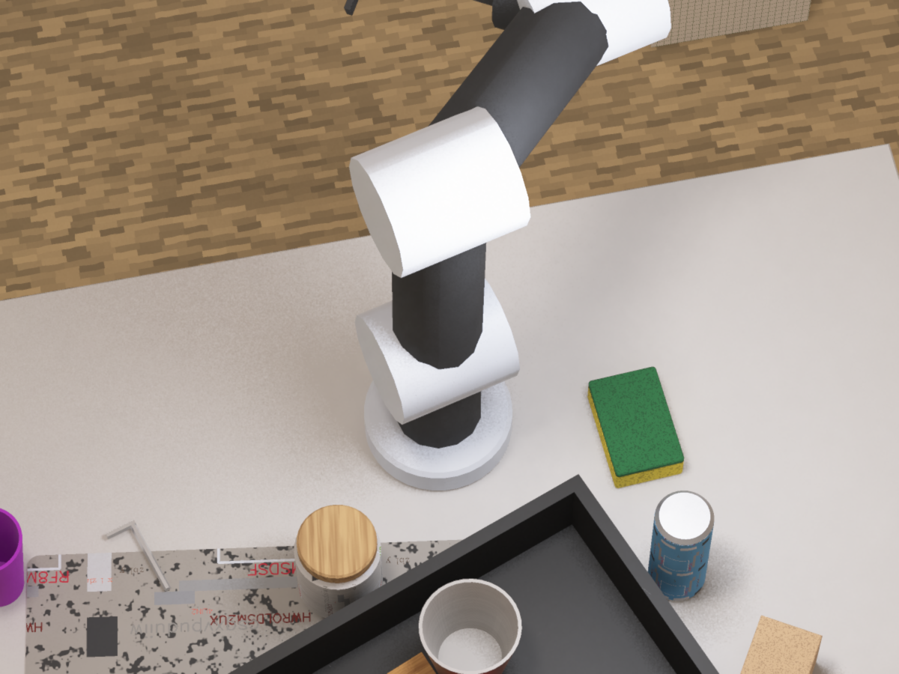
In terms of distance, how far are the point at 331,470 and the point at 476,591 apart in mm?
214

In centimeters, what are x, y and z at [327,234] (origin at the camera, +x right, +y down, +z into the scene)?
(-15.1, -12.6, 414.2)

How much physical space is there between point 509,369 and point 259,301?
331mm

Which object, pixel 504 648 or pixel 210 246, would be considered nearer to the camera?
pixel 504 648

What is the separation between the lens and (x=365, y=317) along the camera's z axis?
2988 mm

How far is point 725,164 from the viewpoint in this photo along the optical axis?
164.77 inches

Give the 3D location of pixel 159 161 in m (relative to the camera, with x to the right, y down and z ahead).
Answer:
(-0.360, -0.219, 4.191)

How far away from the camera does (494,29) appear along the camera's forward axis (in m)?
4.278

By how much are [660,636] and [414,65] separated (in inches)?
54.71

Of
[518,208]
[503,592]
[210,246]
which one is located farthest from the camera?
[210,246]

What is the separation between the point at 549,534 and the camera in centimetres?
309.9

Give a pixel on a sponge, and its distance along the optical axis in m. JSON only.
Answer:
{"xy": [635, 427], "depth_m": 3.127}

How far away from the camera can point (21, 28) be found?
168.57 inches

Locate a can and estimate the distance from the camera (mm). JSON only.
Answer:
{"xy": [681, 544], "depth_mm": 2964}

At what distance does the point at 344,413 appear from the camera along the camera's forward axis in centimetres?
317.0

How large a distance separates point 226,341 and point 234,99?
107.1 cm

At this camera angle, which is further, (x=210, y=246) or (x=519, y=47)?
(x=210, y=246)

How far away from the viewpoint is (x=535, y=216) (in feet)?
10.719

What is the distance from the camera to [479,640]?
305.5cm
